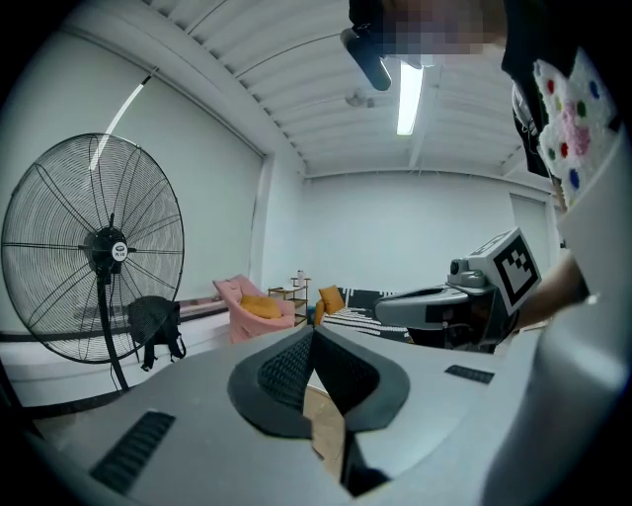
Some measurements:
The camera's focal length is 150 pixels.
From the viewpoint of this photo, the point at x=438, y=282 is 2.00m away.
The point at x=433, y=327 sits 0.11m from the camera.
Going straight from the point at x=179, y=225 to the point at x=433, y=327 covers 1.63m.
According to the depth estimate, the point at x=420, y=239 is 2.16m from the camera.
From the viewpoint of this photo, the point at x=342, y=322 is 1.80m away.
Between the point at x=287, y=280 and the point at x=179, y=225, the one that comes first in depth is the point at x=179, y=225.
